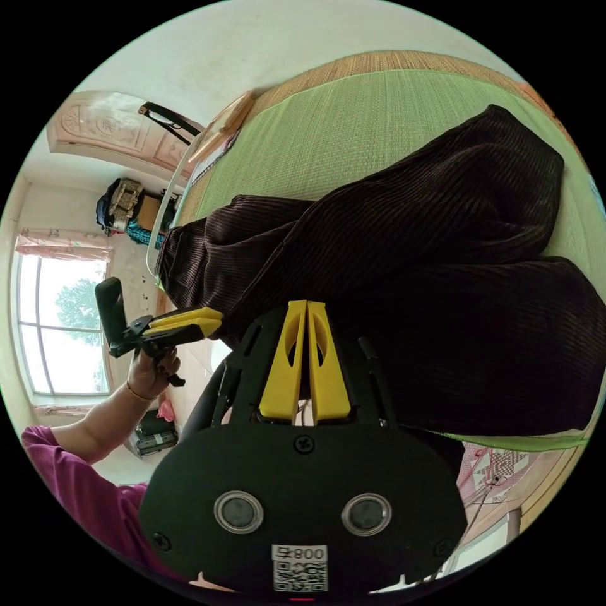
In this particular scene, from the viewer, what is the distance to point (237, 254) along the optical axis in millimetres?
304

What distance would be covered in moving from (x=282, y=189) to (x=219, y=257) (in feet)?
0.690

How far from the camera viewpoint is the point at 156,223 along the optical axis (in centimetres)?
80.0

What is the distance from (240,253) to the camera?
30.1 centimetres

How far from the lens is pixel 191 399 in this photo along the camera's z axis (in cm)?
210.1

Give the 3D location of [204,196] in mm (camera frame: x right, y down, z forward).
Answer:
(-451, -501, 626)

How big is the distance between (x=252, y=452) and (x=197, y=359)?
238.7 cm

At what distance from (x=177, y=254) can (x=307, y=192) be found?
499 mm

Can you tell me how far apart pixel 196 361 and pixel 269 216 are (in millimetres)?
2305

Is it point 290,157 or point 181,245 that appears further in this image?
point 181,245

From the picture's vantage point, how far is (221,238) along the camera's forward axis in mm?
342

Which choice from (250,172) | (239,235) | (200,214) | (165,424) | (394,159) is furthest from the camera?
(165,424)

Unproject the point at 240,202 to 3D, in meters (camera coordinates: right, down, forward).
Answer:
(-0.134, -0.219, 0.313)

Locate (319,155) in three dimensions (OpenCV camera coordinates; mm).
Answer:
(32, -334, 302)

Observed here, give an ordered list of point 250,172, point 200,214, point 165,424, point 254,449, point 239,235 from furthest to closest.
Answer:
point 165,424 → point 200,214 → point 250,172 → point 239,235 → point 254,449

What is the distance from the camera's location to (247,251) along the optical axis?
29.7cm

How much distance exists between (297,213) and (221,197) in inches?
17.79

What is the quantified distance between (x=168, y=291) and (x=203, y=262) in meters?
0.232

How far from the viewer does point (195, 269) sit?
1.530 ft

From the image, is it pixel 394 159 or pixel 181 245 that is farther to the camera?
pixel 181 245

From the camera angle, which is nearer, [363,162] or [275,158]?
[363,162]

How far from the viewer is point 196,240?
0.491 m

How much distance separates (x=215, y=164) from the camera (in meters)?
0.631
